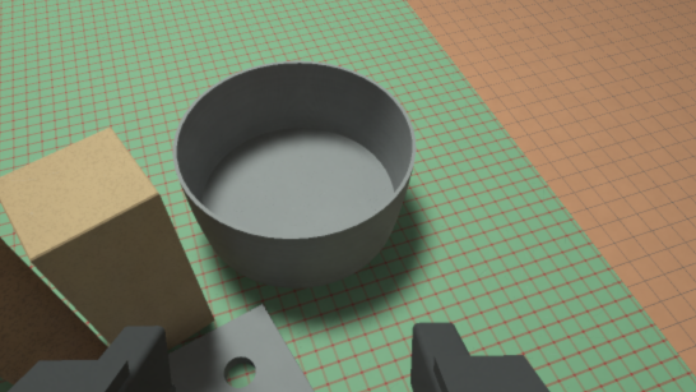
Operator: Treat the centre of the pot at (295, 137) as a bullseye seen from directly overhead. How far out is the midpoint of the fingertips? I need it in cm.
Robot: 20.7 cm.
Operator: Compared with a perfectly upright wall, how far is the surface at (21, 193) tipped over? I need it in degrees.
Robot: 90 degrees.
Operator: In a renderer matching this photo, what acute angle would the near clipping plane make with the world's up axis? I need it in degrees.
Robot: 52 degrees.
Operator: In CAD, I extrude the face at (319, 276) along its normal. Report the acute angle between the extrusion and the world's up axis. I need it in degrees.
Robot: 84 degrees.
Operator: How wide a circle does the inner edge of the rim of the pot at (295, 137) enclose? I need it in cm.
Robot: 17.4 cm.
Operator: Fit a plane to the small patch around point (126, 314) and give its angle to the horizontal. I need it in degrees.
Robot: 90 degrees.
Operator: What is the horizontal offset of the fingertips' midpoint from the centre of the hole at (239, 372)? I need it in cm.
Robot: 6.8 cm.
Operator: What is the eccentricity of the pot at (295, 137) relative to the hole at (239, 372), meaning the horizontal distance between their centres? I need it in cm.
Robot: 15.9 cm.
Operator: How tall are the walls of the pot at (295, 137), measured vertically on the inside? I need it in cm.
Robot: 7.0 cm.
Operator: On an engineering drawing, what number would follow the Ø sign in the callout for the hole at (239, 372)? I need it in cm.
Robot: 2.2 cm.
